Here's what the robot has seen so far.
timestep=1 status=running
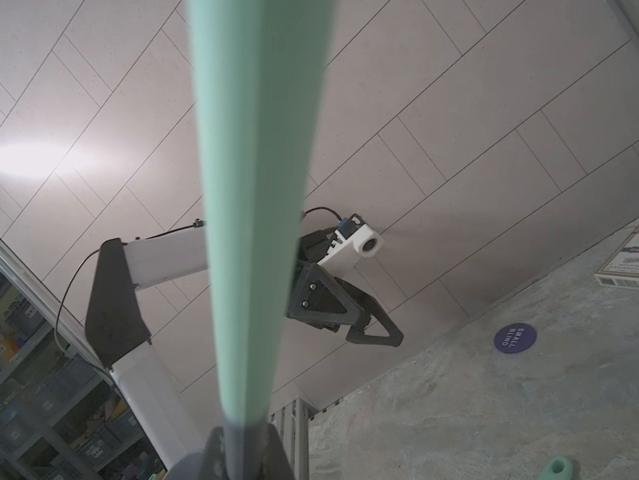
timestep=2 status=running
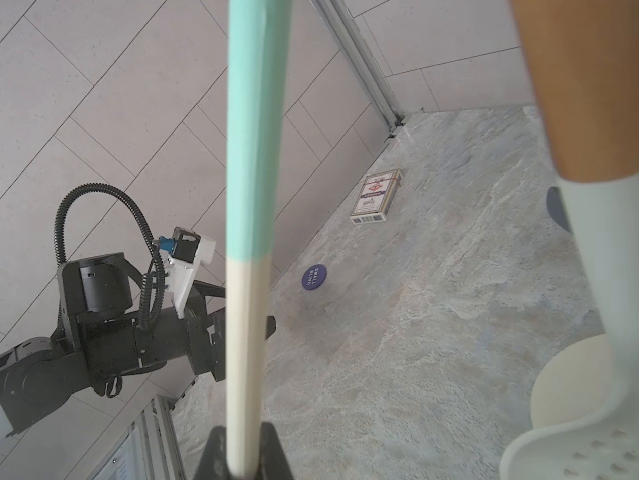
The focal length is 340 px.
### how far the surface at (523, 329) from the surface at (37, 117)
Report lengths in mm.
680 millimetres

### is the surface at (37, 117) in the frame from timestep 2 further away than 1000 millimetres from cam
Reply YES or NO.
NO

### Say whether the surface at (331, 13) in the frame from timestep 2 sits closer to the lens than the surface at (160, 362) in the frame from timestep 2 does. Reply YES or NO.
NO

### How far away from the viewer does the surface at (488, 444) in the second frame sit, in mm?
340 millimetres

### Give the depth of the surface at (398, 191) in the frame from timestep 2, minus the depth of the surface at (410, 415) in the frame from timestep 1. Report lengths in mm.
85 millimetres

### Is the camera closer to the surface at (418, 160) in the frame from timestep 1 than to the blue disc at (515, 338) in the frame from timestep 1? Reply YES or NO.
NO

